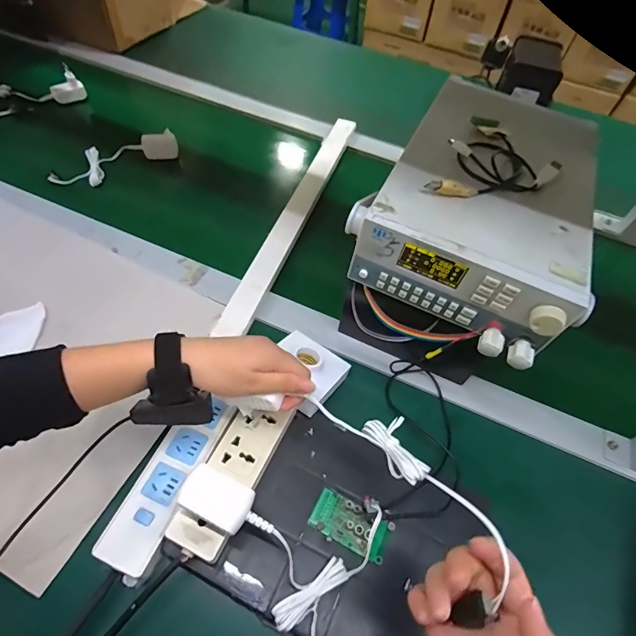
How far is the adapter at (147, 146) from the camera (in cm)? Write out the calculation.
Edge pixels: (49, 181), (176, 137)
True size ≈ 24.2 cm
Apparent size = sqrt((176 - 49)^2 + (181 - 137)^2) = 134 px
Focal length ≈ 400 px
Distance = focal length * true size / apparent size = 400 * 24.2 / 134 = 72.2 cm
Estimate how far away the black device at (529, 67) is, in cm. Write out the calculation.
Edge pixels: (557, 42), (535, 103)
True size ≈ 13.5 cm
Apparent size = sqrt((557 - 535)^2 + (103 - 42)^2) = 65 px
Distance = focal length * true size / apparent size = 400 * 13.5 / 65 = 83.1 cm
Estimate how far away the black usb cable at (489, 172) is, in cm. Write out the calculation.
Edge pixels: (427, 182), (550, 181)
True size ≈ 13.5 cm
Apparent size = sqrt((550 - 427)^2 + (182 - 181)^2) = 123 px
Distance = focal length * true size / apparent size = 400 * 13.5 / 123 = 43.9 cm
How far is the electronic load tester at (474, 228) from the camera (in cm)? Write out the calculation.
Edge pixels: (367, 196), (586, 319)
True size ≈ 29.4 cm
Apparent size = sqrt((586 - 367)^2 + (319 - 196)^2) = 251 px
Distance = focal length * true size / apparent size = 400 * 29.4 / 251 = 46.9 cm
